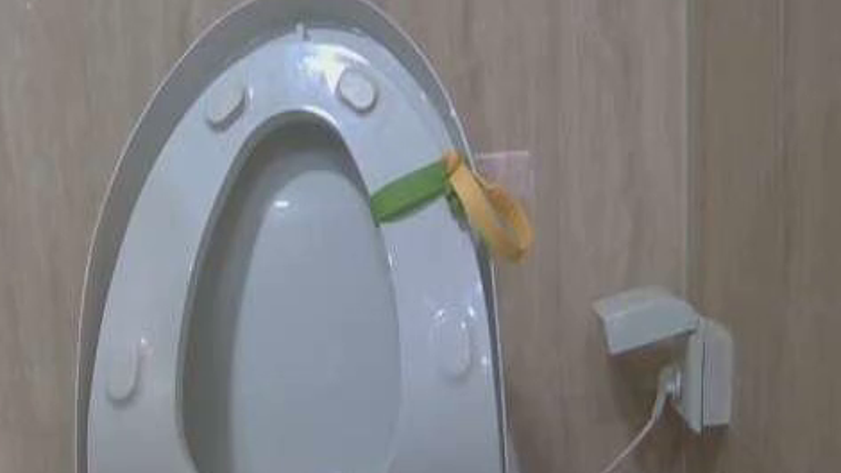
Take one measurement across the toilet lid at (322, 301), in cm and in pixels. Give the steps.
True span ~ 38.4 cm
Edge pixels: (80, 323), (490, 286)
Span in the image = sqrt((490 - 80)**2 + (323 - 286)**2) = 412 px
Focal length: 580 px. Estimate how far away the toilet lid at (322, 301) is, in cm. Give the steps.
Depth = focal length * true span / span in the image = 580 * 38.4 / 412 = 54.1 cm
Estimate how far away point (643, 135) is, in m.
0.848
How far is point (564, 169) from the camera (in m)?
0.856
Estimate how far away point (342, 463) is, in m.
0.578
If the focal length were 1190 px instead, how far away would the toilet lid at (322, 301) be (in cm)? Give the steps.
Depth = focal length * true span / span in the image = 1190 * 38.4 / 412 = 110.9 cm
